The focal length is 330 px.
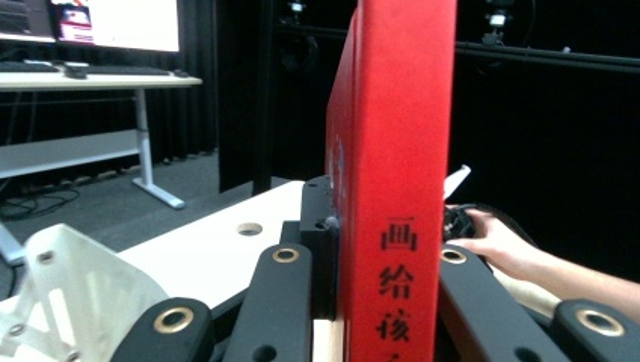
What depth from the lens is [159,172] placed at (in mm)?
2316

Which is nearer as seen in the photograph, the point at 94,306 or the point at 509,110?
the point at 94,306

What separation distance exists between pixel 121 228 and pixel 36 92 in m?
0.79

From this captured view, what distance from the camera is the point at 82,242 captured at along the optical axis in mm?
232

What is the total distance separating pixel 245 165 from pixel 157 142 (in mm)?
977

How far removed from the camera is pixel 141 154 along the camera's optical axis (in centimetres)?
195.4

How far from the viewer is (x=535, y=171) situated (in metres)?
1.20

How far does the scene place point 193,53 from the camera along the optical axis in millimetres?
2414

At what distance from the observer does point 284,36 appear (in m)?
1.69

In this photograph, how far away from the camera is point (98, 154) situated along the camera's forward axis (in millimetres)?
1804

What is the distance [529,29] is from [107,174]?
7.906 feet

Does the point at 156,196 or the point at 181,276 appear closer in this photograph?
the point at 181,276

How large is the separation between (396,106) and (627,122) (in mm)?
1375

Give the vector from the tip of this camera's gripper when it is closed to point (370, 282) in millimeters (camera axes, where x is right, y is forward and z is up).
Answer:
(-2, -61, -10)

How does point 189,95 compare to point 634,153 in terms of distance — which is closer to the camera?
point 634,153

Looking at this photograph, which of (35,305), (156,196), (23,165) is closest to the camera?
(35,305)

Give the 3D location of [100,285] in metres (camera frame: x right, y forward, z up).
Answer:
(-0.156, 0.232, -0.076)

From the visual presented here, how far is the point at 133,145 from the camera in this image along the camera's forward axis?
198.8 cm

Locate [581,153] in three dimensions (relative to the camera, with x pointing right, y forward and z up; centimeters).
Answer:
(89.7, 110.3, 9.4)

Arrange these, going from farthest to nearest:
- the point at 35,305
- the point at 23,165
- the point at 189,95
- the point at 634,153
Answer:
the point at 189,95 > the point at 23,165 > the point at 634,153 > the point at 35,305

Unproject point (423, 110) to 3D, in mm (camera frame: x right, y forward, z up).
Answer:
(16, 49, 10)

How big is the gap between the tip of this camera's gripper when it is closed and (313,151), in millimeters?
1709

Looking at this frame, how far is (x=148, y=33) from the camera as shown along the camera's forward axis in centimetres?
186.4

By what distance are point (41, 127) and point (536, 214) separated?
7.657ft

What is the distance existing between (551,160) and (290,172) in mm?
1262

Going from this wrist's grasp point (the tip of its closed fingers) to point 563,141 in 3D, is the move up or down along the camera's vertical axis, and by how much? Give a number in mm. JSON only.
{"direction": "up", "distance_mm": 144}

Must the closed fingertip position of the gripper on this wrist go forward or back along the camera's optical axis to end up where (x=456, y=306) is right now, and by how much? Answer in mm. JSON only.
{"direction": "back", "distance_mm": 54}
